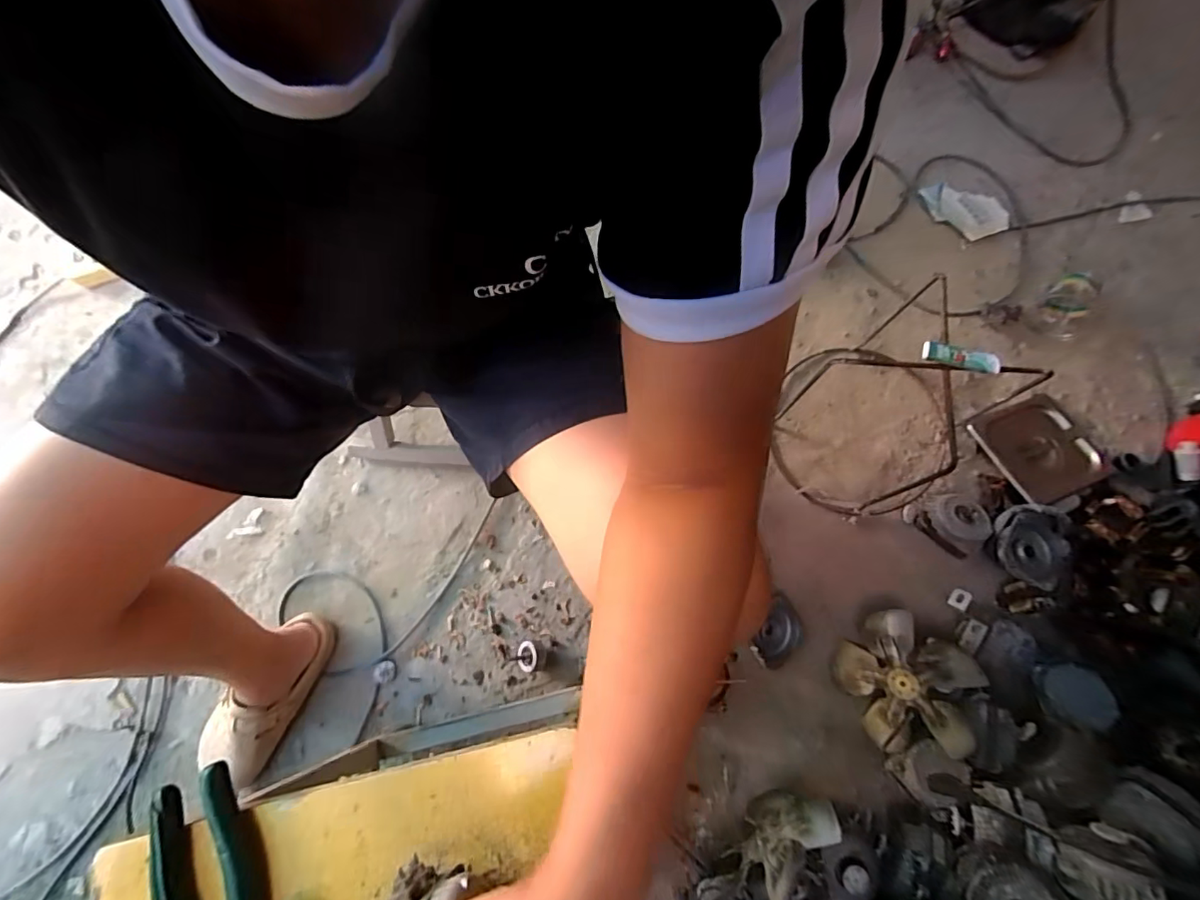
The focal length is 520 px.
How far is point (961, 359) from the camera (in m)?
0.58
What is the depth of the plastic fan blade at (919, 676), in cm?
70.8
